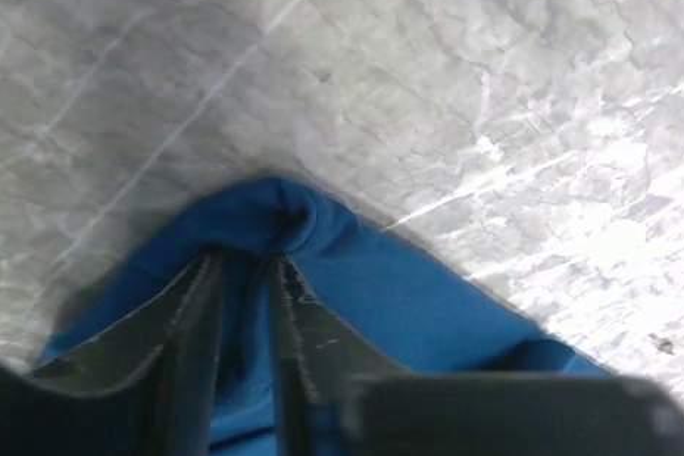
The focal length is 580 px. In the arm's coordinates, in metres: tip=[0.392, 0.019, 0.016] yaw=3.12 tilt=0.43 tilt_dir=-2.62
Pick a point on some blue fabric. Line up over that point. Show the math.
Blue fabric: at (284, 224)
Spot straight below the gripper: (242, 260)
Error right in the image ≈ 0.012 m
Error up in the image ≈ 0.008 m
Image right, in the arm's axes = (cos(yaw), sin(yaw)) = (cos(3.12), sin(3.12)) = (-1.000, 0.022)
Image up, in the arm's axes = (-sin(yaw), cos(yaw)) = (-0.022, -1.000)
Move = error right × image right + error up × image up = 0.012 × (-1.000, 0.022) + 0.008 × (-0.022, -1.000) = (-0.012, -0.008) m
Goal = tip + move = (0.392, 0.019) + (-0.012, -0.008) = (0.380, 0.011) m
Length of the move = √((-0.012)² + (-0.008)²) = 0.014 m
Already lined up (within 0.02 m)? 0.014 < 0.02, so yes
